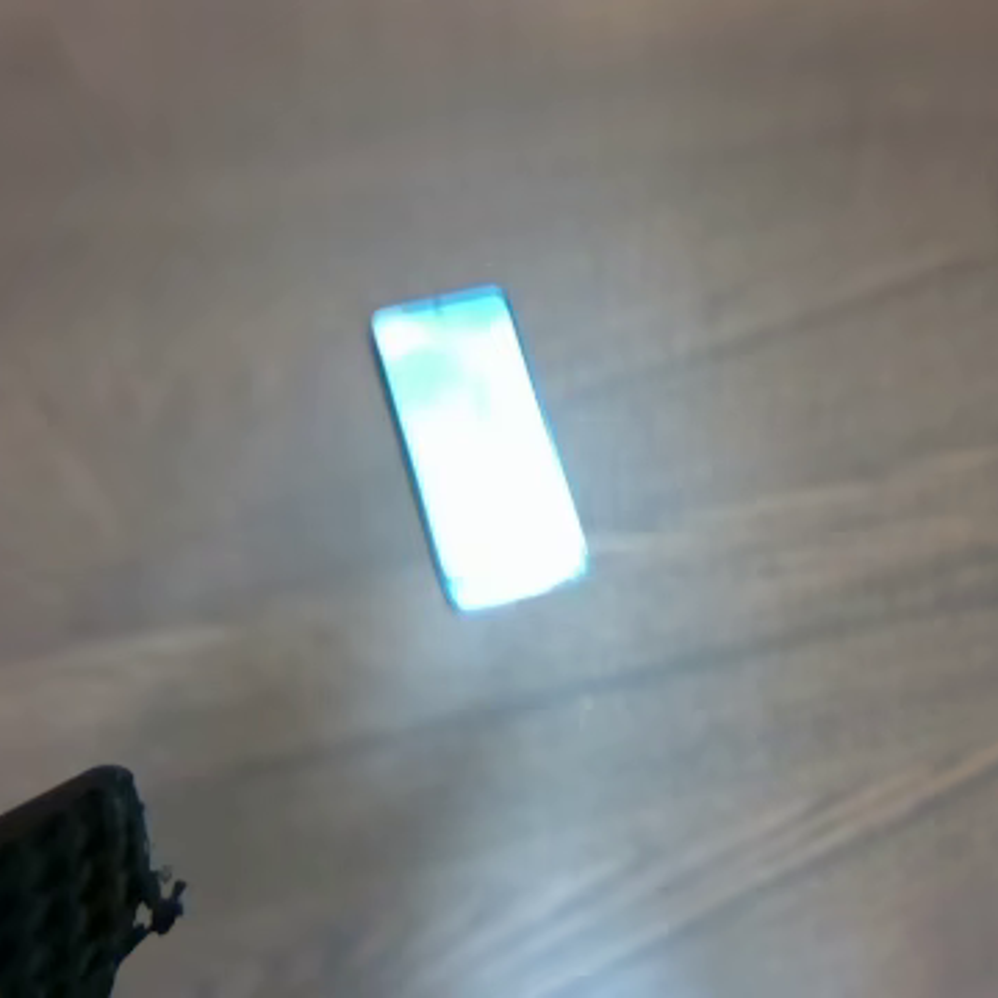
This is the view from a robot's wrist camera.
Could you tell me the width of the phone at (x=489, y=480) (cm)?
7 centimeters

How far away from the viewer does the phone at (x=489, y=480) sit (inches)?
18 inches

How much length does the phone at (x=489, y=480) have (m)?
0.16 meters

